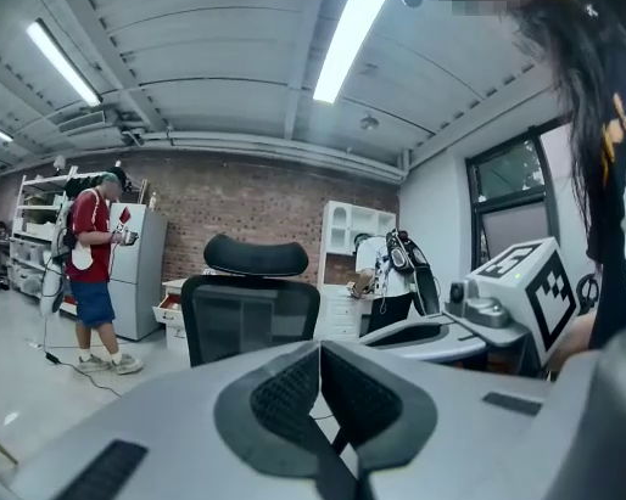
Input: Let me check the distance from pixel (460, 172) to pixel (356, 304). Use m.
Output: 2.07 m.
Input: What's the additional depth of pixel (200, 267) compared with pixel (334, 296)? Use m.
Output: 0.32 m.
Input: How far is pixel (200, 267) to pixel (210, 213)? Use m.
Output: 0.72 m.
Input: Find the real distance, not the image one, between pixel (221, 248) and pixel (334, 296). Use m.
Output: 1.47 m.
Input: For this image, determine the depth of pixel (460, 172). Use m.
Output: 1.80 m.
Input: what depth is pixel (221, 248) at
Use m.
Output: 0.59 m.
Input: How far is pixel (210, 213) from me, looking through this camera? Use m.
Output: 2.25 m.
